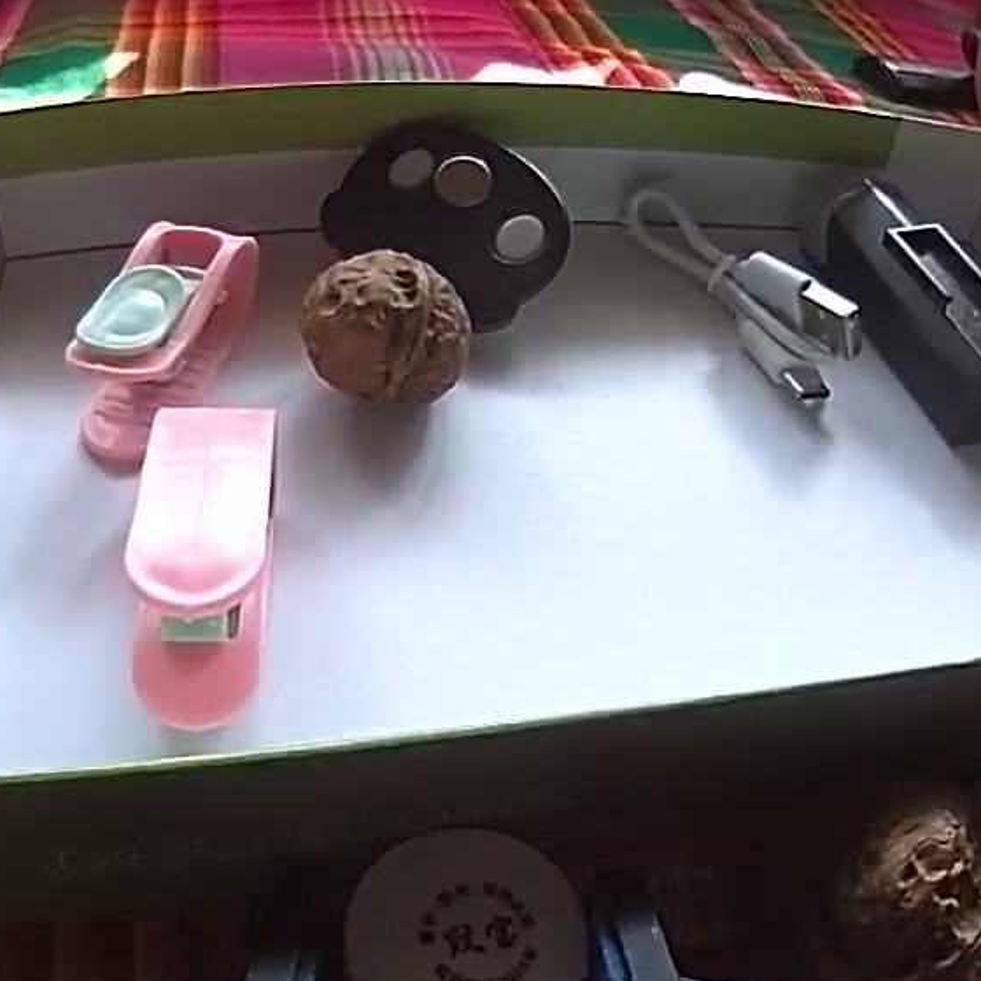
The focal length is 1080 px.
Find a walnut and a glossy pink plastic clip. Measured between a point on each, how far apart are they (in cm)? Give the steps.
Walnut: pixel (382, 324), depth ≈ 16.3 cm
Glossy pink plastic clip: pixel (197, 554), depth ≈ 12.7 cm
Difference in the image plane ≈ 4.3 cm
Depth difference = 16.3 − 12.7 = 3.6 cm
Distance = √(difference in the image plane² + depth difference²) = √(4.3² + 3.6²) = 5.6 cm
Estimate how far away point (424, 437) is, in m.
0.18
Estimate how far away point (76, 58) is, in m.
0.27
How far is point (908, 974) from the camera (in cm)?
10.8
